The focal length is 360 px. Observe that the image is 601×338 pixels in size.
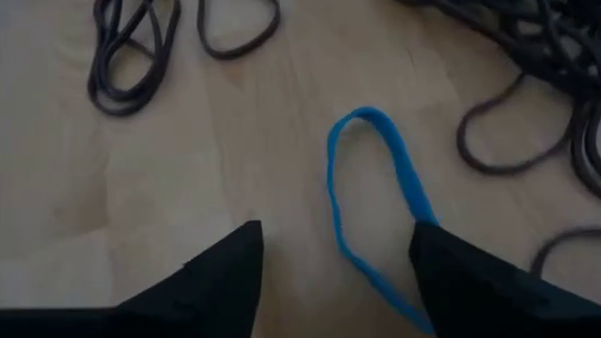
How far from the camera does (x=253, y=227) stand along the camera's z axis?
0.101 m

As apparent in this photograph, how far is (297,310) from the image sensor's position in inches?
4.02

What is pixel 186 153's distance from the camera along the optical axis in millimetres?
124

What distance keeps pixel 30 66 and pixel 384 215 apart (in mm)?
150

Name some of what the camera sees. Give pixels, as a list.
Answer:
- blue rubber band (375, 216)

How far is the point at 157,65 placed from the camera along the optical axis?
13.6 cm

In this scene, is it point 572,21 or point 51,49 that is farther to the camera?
point 51,49

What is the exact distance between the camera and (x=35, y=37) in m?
0.152

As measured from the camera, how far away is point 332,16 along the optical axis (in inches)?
5.42

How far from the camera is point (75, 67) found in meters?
0.144

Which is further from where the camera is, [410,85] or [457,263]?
[410,85]

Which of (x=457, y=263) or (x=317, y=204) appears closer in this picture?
(x=457, y=263)

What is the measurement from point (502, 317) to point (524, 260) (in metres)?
0.046

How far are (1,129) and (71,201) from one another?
0.152 ft

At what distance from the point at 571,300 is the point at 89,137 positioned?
0.145m

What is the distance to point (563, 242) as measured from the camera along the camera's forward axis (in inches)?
3.95

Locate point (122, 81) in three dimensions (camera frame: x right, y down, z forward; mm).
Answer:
(-68, -33, 139)

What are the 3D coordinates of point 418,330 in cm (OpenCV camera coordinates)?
(3.2, 4.4, 9.7)
